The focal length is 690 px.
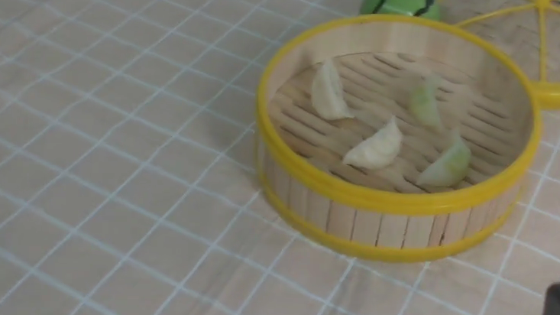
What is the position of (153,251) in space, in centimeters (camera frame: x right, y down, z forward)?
(-9.3, 6.9, 51.3)

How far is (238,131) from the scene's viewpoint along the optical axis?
1.983 ft

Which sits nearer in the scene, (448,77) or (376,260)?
(376,260)

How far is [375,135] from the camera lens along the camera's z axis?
20.52 inches

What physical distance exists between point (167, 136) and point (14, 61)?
0.191 m

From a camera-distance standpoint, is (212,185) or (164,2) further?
(164,2)

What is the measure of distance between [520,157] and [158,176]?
283mm

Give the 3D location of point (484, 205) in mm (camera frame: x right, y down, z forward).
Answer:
(143, 33, 478)

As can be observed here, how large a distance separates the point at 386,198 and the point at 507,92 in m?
0.178

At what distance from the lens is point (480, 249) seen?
0.508 meters

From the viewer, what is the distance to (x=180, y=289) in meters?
0.488

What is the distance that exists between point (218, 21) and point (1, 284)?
351mm

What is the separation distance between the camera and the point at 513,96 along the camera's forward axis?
55.9 cm

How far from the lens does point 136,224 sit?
0.533 meters

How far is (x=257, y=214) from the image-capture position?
53.6 centimetres

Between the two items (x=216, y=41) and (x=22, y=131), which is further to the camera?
(x=216, y=41)

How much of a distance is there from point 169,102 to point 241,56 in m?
0.095

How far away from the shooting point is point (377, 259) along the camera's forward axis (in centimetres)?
50.0

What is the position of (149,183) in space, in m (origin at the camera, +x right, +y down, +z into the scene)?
(-0.105, 0.021, 0.564)

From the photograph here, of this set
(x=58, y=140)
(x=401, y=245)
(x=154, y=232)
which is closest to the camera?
(x=401, y=245)

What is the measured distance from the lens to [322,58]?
0.617 metres

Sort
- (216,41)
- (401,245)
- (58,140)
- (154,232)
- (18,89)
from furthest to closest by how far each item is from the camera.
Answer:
(216,41), (18,89), (58,140), (154,232), (401,245)

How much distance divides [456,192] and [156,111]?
0.949 ft
